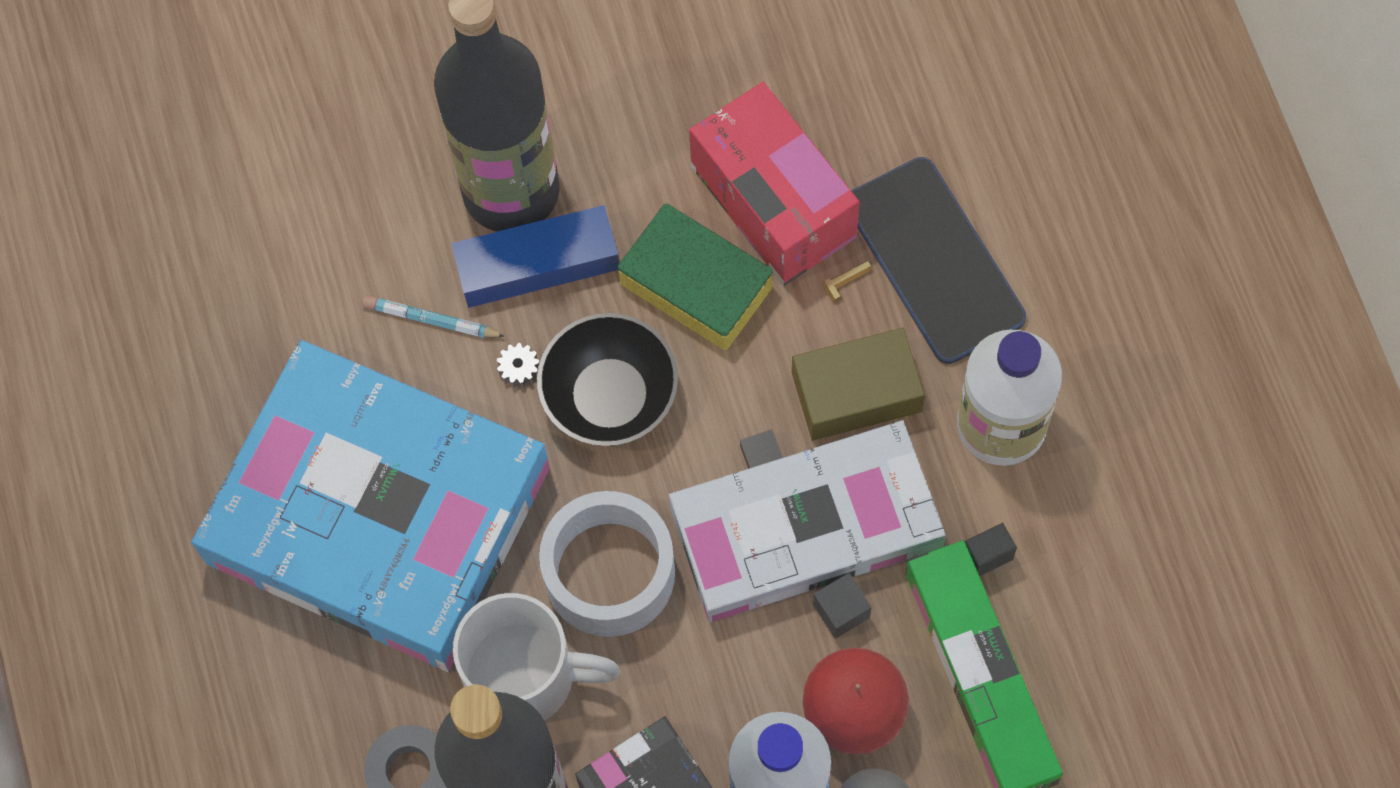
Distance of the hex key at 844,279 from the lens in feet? 6.8 ft
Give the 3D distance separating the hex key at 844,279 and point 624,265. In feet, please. 0.6 ft
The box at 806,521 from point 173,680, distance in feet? 1.6 ft
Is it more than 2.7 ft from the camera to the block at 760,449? Yes
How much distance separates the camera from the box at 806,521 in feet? 6.5 ft
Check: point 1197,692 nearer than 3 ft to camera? No
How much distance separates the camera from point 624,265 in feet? 6.7 ft
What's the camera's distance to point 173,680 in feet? 6.5 ft
